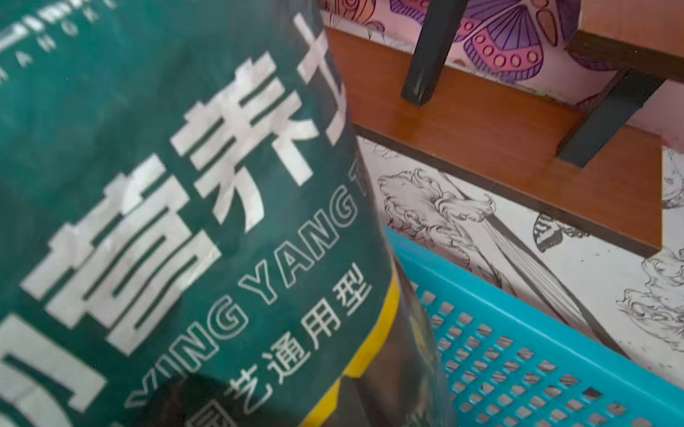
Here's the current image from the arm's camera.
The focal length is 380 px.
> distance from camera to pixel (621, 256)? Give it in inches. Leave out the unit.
15
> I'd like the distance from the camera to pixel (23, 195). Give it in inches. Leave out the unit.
2
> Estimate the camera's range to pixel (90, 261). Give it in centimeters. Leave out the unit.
6
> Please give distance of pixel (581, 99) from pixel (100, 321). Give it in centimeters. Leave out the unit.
58
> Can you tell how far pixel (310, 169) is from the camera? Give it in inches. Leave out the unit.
4
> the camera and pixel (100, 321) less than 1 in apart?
No.
